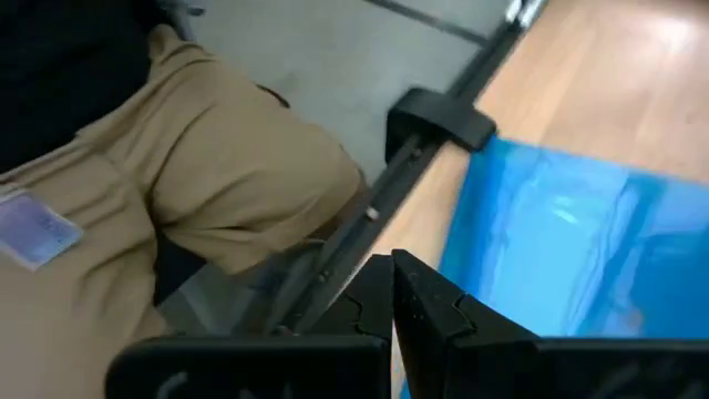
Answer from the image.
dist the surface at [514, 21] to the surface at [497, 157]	137 mm
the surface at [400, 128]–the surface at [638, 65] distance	165 mm
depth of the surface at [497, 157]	186 mm
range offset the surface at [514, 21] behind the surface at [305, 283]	98 mm
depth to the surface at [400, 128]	217 mm
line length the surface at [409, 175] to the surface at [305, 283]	78 mm
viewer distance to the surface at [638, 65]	234 mm
